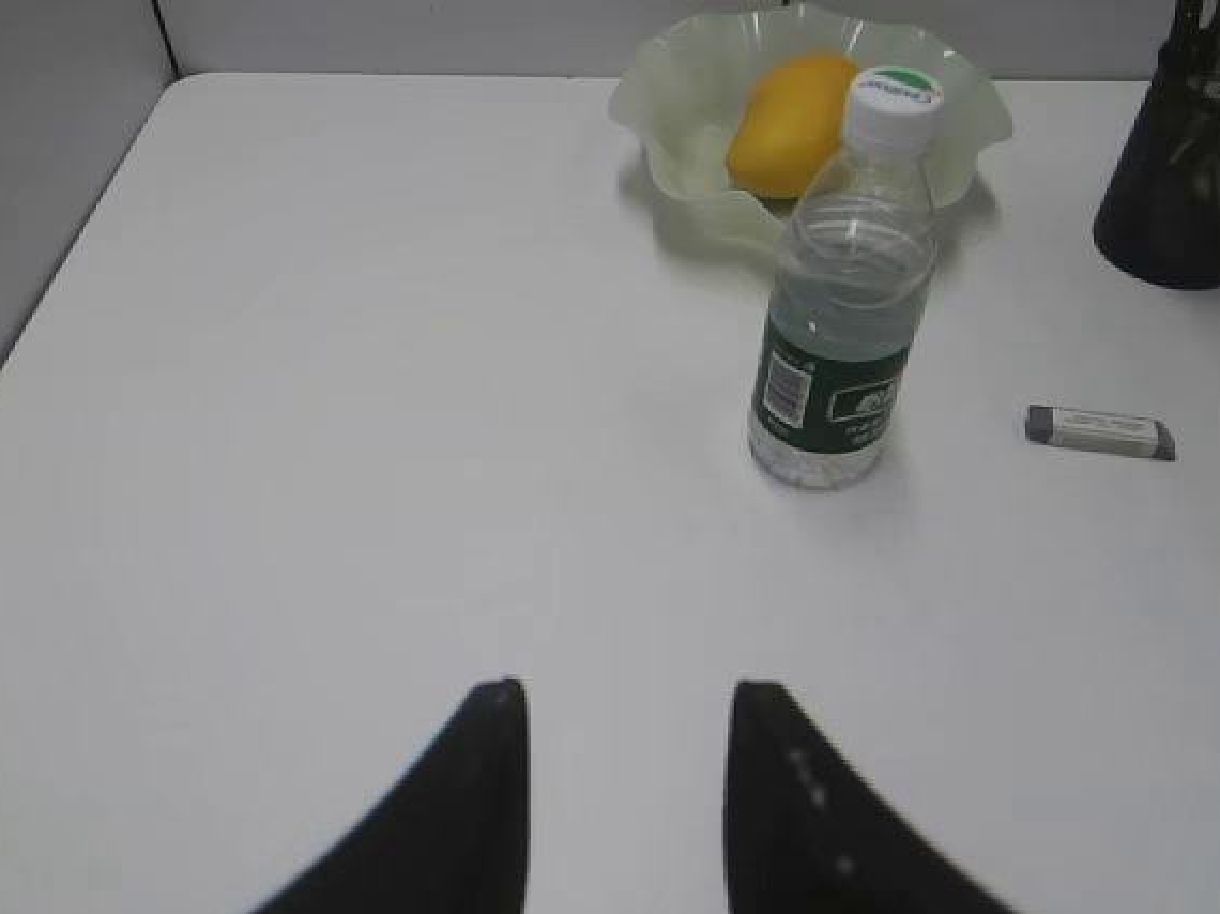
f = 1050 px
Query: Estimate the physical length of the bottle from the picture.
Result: That's around 17 cm.
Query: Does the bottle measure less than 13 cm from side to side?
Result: yep
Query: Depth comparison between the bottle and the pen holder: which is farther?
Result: The pen holder is more distant.
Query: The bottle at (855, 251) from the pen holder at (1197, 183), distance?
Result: approx 24 cm
